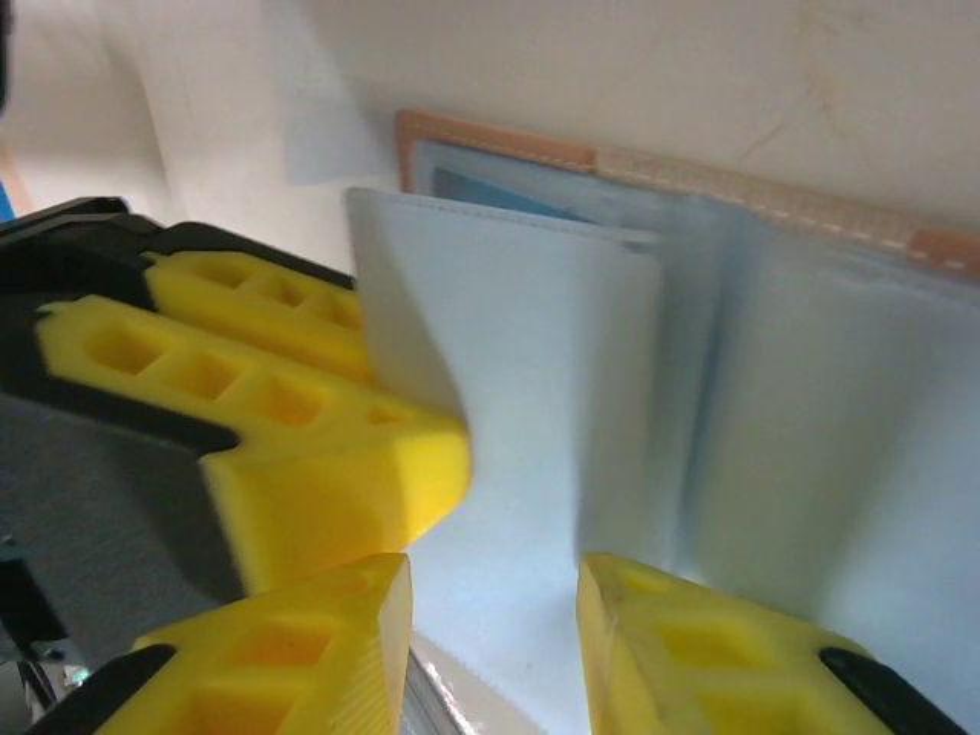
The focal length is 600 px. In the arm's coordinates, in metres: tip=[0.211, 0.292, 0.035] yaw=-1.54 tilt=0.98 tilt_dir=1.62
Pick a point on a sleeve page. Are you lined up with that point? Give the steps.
Sleeve page: pixel (538, 415)
Spot straight below the gripper: (556, 551)
Error right in the picture ≈ -0.002 m
Error up in the picture ≈ 0.026 m
Picture right, in the arm's axes = (cos(yaw), sin(yaw)) = (cos(-1.54), sin(-1.54)) = (0.031, -1.000)
Picture up, in the arm's axes = (-sin(yaw), cos(yaw)) = (1.000, 0.031)
Move = error right × picture right + error up × picture up = -0.002 × (0.031, -1.000) + 0.026 × (1.000, 0.031) = (0.026, 0.003) m
Target = tip + move = (0.211, 0.292) + (0.026, 0.003) = (0.237, 0.295) m
Distance to move = √(0.026² + 0.003²) = 0.026 m
Lined up (within 0.02 m)? 0.026 ≥ 0.02, so no
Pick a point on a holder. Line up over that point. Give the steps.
Holder: pixel (506, 146)
Spot straight below the gripper: (556, 551)
Error right in the picture ≈ -0.033 m
Error up in the picture ≈ 0.059 m
Picture right, in the arm's axes = (cos(yaw), sin(yaw)) = (cos(-1.54), sin(-1.54)) = (0.031, -1.000)
Picture up, in the arm's axes = (-sin(yaw), cos(yaw)) = (1.000, 0.031)
Move = error right × picture right + error up × picture up = -0.033 × (0.031, -1.000) + 0.059 × (1.000, 0.031) = (0.058, 0.035) m
Target = tip + move = (0.211, 0.292) + (0.058, 0.035) = (0.269, 0.327) m
Distance to move = √(0.058² + 0.035²) = 0.068 m
Lined up before moving (within 0.02 m)? 0.068 ≥ 0.02, so no
